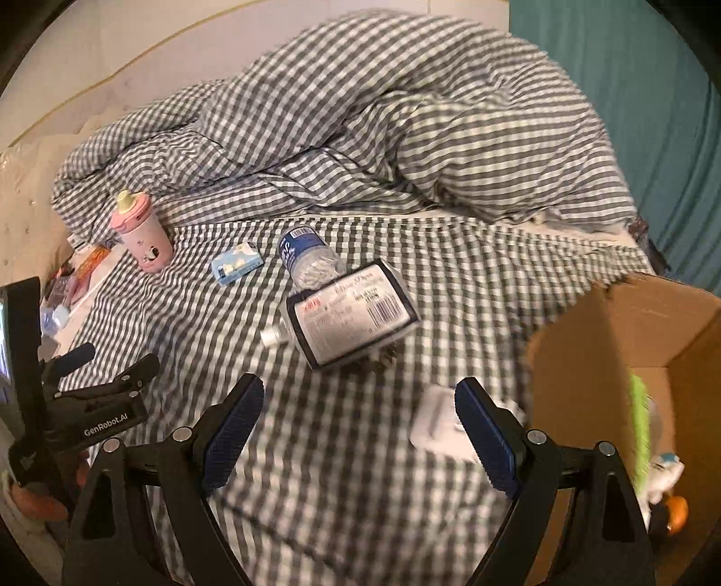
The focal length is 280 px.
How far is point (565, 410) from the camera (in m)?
0.157
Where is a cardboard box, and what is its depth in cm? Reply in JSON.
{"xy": [581, 345], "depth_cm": 16.0}
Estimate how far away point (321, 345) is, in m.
0.265
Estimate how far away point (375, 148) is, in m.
0.371
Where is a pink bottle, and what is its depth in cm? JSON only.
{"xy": [134, 220], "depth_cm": 33.1}
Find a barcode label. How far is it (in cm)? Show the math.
Position in the image: (384, 312)
Endpoints: (371, 317), (399, 304)
Size in pixels = sqrt((399 - 371)^2 + (317 - 304)^2) = 31 px
Real size ≈ 3.0 cm
Distance = focal length * real size / size in pixels = 280 * 3.0 / 31 = 27.1 cm
